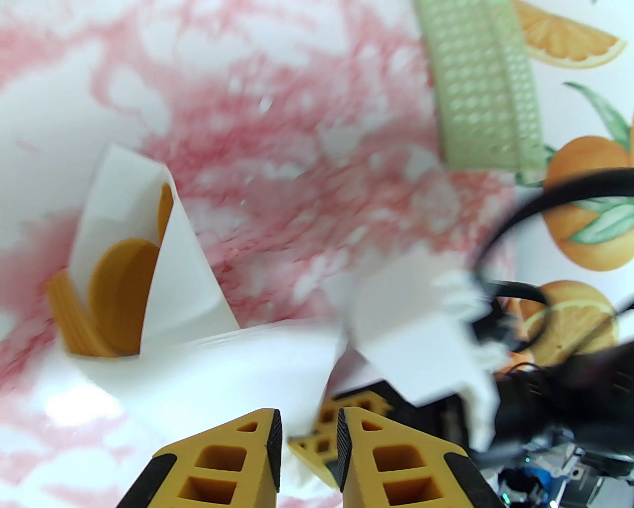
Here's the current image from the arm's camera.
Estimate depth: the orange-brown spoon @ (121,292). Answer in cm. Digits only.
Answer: 11.4
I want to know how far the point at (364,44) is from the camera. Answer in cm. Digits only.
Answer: 20.1
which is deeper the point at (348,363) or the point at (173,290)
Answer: point at (348,363)
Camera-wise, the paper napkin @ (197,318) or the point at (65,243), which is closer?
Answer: point at (65,243)
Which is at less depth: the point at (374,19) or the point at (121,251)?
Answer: point at (121,251)
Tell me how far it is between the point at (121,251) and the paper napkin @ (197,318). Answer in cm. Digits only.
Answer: 4.3
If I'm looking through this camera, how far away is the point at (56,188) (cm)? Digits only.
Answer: 9.4
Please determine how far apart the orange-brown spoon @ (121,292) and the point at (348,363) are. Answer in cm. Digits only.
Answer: 15.5
